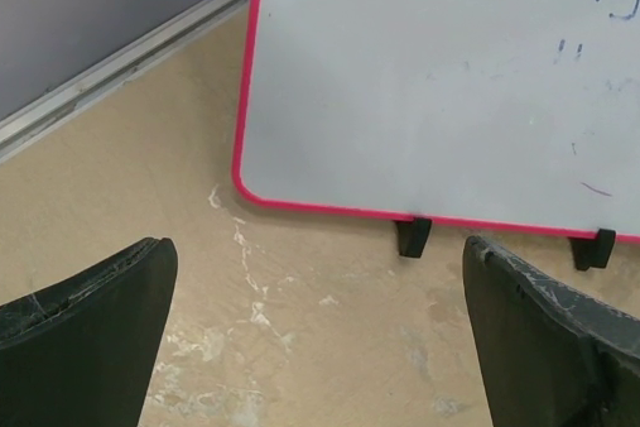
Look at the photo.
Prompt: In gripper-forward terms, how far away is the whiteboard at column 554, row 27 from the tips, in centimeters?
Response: 21.1 cm

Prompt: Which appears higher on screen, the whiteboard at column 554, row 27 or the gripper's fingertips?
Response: The whiteboard at column 554, row 27

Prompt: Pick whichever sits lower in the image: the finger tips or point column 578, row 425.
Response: Point column 578, row 425

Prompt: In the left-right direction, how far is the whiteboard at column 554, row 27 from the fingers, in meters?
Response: Right by 0.141 m

